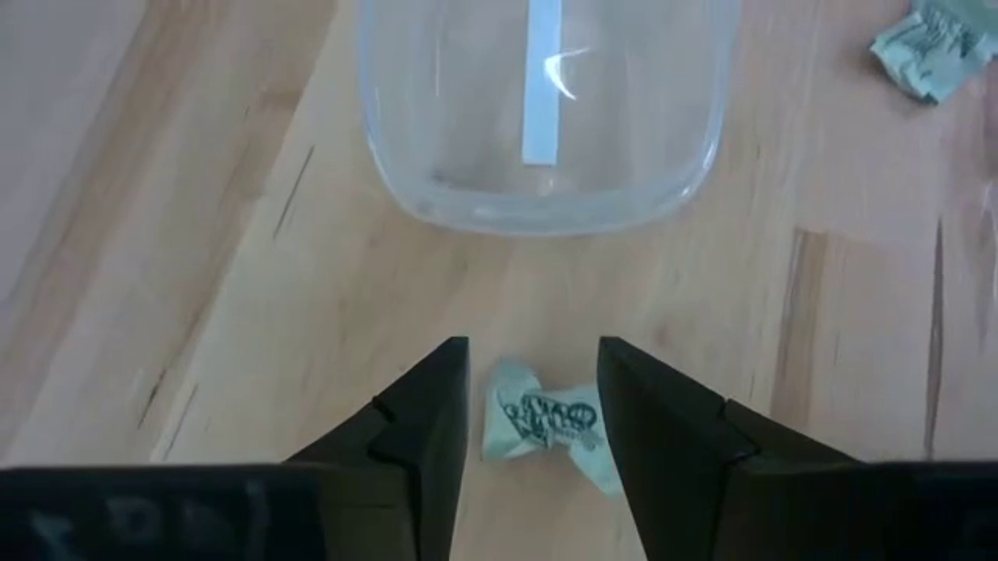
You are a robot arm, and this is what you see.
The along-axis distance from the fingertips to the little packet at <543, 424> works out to one inch.
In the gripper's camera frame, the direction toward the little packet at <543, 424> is down.
